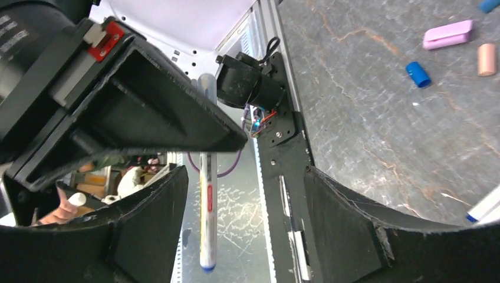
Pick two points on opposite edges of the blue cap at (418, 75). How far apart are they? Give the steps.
Physical size ≈ 3.3 cm
Edges: (410, 63), (426, 86)
Size in the image = √((426 − 410)² + (86 − 63)²) = 28 px
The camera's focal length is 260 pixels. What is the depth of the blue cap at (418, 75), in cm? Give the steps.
Depth = focal length × physical size ÷ size in the image = 260 × 3.3 ÷ 28 = 30.6 cm
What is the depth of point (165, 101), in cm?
14.3
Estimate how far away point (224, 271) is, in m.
0.523
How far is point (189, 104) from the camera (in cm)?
14.5
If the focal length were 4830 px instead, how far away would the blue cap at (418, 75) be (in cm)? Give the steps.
Depth = focal length × physical size ÷ size in the image = 4830 × 3.3 ÷ 28 = 569.2 cm
